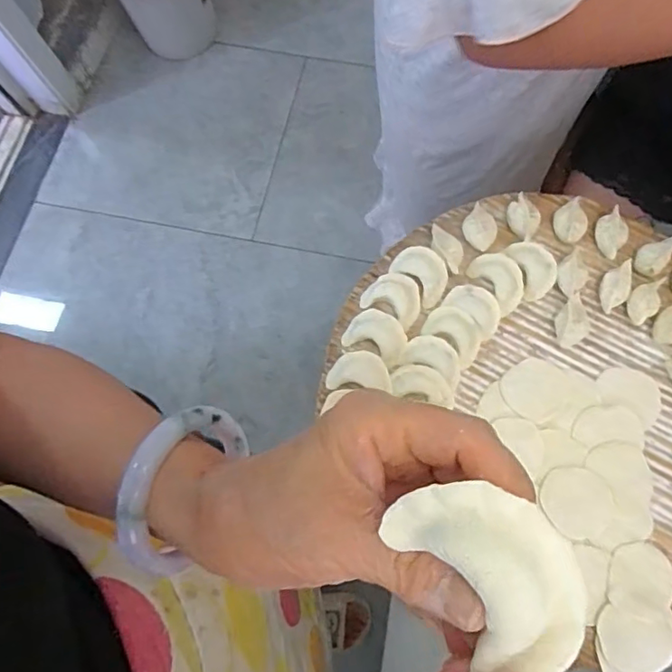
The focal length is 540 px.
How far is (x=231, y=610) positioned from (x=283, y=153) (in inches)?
48.50

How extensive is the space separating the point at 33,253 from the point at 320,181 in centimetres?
74.0

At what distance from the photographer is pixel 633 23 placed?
0.389 meters

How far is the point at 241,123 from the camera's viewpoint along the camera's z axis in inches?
57.14

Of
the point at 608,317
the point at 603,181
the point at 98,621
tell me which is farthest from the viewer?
the point at 603,181

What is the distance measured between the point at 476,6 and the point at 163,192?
1.183 metres

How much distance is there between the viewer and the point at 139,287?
1372 millimetres

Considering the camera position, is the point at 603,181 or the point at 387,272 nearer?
the point at 387,272

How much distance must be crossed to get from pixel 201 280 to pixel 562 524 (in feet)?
3.498

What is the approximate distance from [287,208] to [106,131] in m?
0.555

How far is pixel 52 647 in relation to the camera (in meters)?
0.293

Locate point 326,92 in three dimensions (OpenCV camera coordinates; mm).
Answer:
(-23, -672, 1458)

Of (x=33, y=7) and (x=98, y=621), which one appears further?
(x=33, y=7)

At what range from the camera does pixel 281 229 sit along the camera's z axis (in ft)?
4.515

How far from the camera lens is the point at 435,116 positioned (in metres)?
0.640

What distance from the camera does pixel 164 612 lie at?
1.156 ft

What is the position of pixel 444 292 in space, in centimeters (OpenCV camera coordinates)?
(11.1, -4.5, 53.8)

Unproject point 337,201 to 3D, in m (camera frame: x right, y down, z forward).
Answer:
(0.009, -0.352, 1.387)

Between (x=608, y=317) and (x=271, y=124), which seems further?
(x=271, y=124)

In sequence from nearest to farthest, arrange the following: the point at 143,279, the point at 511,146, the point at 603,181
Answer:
the point at 511,146
the point at 603,181
the point at 143,279

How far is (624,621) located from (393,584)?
38.5 centimetres

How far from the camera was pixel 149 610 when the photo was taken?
34.2cm

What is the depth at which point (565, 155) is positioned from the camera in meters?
0.809
